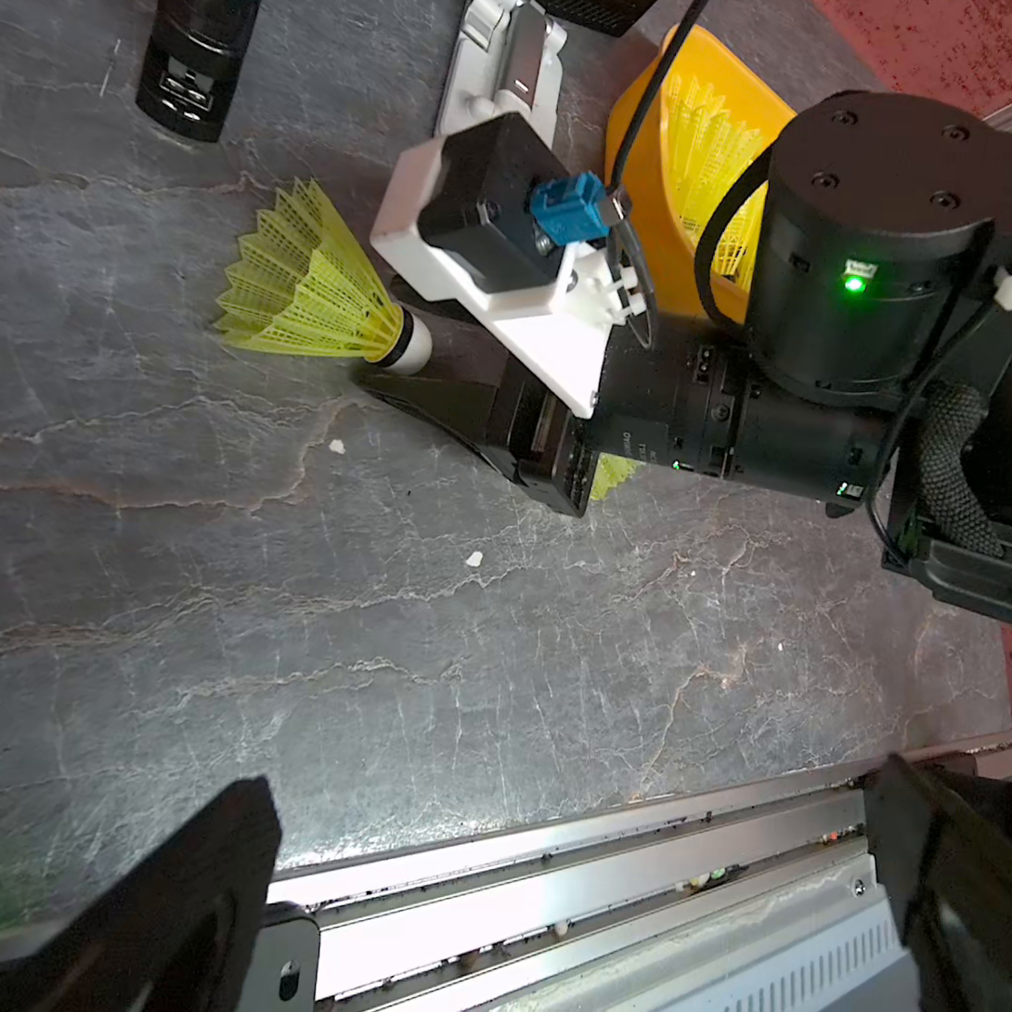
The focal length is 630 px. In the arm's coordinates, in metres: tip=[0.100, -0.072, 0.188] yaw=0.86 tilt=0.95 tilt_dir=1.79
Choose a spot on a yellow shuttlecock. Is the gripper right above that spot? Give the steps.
Yellow shuttlecock: at (309, 302)
Where the gripper would land: (258, 695)
Error right in the picture: about -0.011 m, ignoring height (the point only appears right of the landing spot because of the viewpoint)
Error up in the picture: about 0.124 m
Picture right, in the arm's axes = (cos(yaw), sin(yaw)) = (cos(0.86), sin(0.86)) = (0.652, 0.758)
Picture up, in the arm's axes = (-sin(yaw), cos(yaw)) = (-0.758, 0.652)
Move = error right * picture right + error up * picture up = -0.011 * (0.652, 0.758) + 0.124 * (-0.758, 0.652) = (-0.101, 0.073) m
New position = tip + move = (0.100, -0.072) + (-0.101, 0.073) = (-0.001, 0.001) m
Distance to move = sqrt((-0.101)^2 + 0.073^2) = 0.125 m
Lined up (within 0.02 m)? 0.125 >= 0.02, so no
